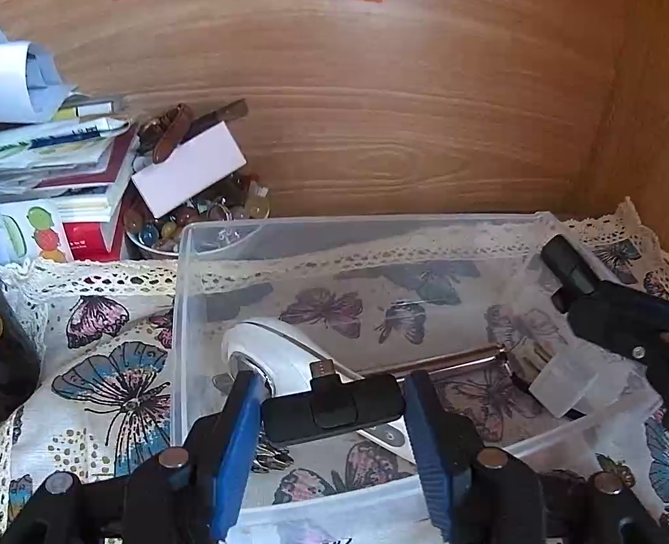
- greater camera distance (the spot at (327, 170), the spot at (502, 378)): spot at (327, 170)
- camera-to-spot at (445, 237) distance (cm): 34.3
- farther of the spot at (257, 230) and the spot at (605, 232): spot at (605, 232)
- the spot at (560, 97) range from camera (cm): 36.3
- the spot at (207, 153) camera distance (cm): 24.1
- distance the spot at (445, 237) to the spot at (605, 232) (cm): 21.9
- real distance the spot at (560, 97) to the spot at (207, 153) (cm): 37.4
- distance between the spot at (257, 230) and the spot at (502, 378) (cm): 17.8
